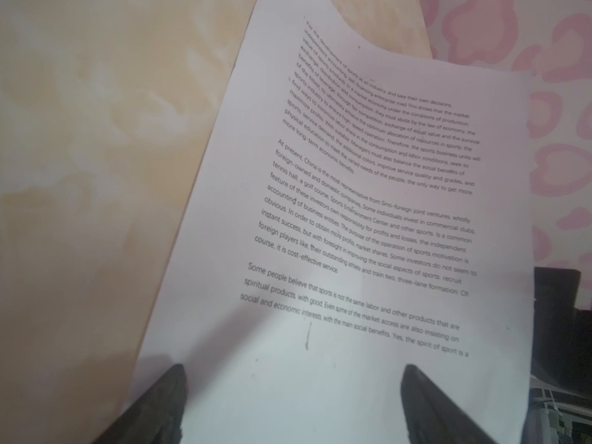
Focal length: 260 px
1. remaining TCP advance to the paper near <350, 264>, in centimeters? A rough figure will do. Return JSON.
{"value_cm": 7}
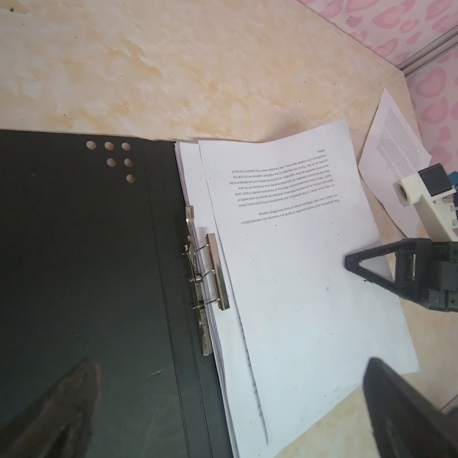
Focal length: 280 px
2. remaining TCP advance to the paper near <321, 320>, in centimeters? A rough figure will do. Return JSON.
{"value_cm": 19}
